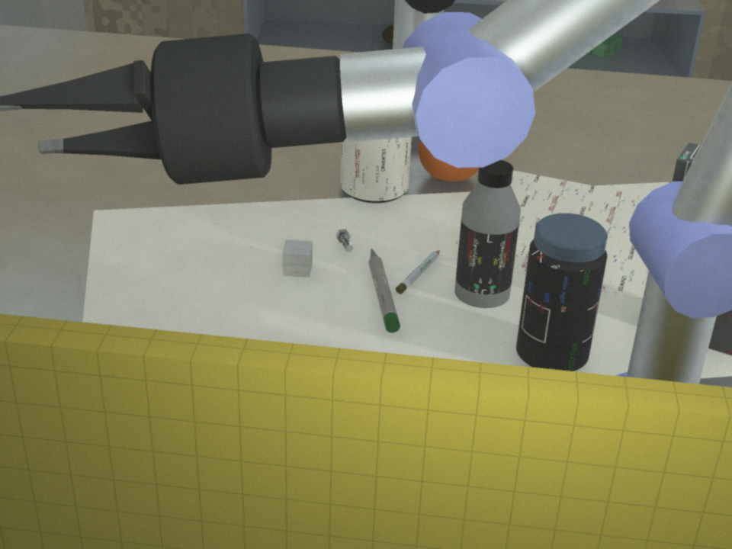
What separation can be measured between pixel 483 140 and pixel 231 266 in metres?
0.466

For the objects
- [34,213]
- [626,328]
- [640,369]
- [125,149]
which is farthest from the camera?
[34,213]

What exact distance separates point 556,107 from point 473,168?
0.264m

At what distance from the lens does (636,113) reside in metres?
1.358

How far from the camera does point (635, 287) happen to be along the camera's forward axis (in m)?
1.014

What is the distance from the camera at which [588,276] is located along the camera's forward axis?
839 millimetres

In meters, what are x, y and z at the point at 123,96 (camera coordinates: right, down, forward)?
(-0.134, -0.098, 0.587)

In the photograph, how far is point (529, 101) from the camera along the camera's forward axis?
594mm

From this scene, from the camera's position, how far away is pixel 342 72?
23.79 inches

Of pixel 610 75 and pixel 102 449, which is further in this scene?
pixel 610 75

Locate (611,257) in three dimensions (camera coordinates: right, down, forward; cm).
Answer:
(24.3, -1.7, 105.8)

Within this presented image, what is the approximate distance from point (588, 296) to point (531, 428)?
1.332 ft

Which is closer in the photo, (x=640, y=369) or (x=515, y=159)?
(x=640, y=369)

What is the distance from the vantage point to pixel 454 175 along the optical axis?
115.6 cm

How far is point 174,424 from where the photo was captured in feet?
1.597

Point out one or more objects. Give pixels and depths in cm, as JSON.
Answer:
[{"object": "jar", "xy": [562, 292], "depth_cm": 84.5}, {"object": "bolt", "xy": [345, 239], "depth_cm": 105.1}]

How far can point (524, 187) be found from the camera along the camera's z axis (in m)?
1.177

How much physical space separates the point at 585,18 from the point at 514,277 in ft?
1.493
